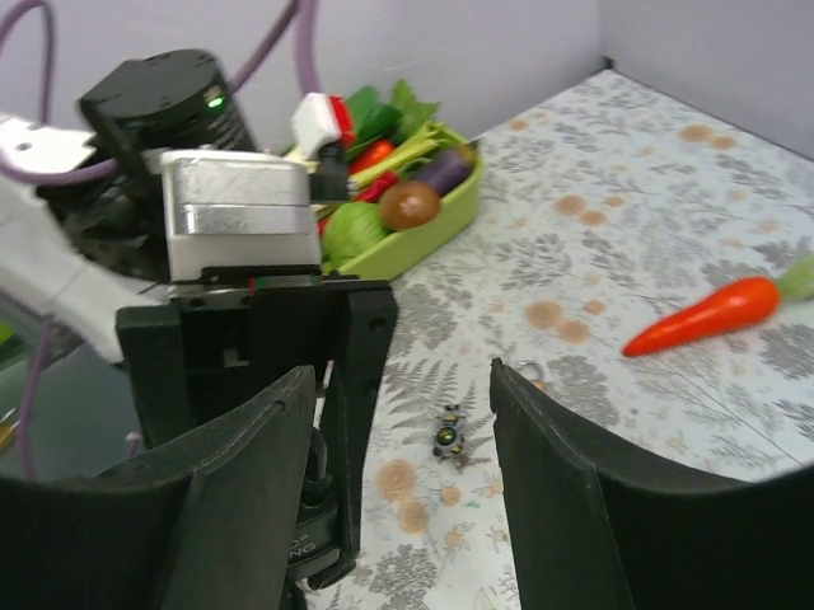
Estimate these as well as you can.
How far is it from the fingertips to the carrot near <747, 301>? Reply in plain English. The carrot near <747, 301> is 0.435 m away.
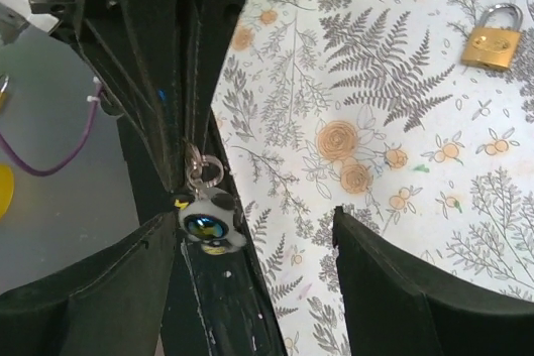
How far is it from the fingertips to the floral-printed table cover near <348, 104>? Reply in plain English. The floral-printed table cover near <348, 104> is 0.260 m away.
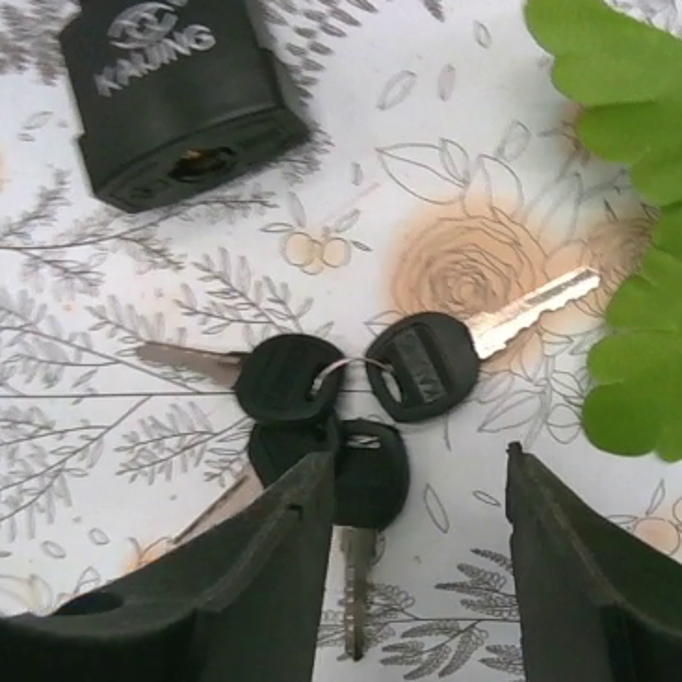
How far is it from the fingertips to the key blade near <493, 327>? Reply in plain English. The key blade near <493, 327> is 0.053 m away.
